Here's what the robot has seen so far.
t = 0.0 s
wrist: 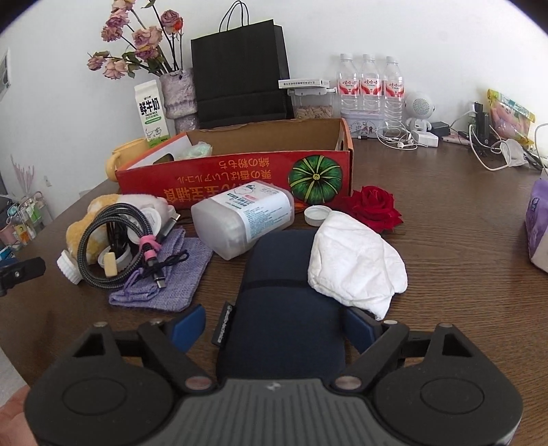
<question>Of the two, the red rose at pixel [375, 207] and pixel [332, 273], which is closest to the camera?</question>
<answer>pixel [332, 273]</answer>
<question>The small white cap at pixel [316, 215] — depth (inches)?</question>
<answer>10.3in</answer>
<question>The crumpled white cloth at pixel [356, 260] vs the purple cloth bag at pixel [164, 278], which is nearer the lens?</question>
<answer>the crumpled white cloth</answer>
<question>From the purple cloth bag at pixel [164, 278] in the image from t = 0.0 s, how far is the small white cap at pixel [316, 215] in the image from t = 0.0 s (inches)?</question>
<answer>6.4in</answer>
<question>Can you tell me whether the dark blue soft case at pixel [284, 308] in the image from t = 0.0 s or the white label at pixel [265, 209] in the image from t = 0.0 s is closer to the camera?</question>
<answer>the dark blue soft case</answer>
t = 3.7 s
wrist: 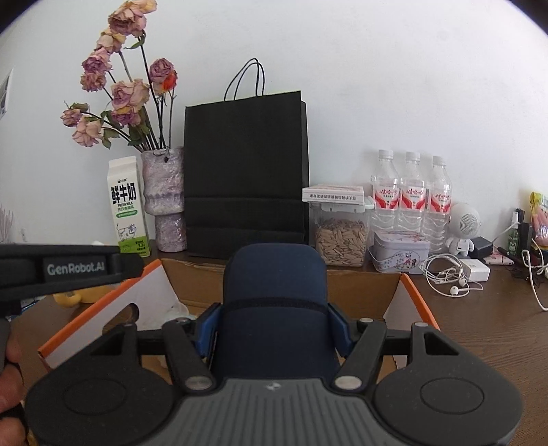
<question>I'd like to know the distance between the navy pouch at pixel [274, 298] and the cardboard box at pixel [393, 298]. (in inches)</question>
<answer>8.9in</answer>
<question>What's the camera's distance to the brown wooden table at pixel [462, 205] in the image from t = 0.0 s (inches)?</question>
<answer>10.8in</answer>
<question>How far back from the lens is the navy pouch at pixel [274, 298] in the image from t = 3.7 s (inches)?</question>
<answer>4.6in</answer>
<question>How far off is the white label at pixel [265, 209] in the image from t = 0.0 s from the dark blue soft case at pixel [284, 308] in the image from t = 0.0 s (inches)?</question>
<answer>4.3in</answer>
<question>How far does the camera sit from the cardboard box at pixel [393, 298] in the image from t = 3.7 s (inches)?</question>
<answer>11.3in</answer>
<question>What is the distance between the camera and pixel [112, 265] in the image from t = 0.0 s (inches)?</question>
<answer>7.9in</answer>
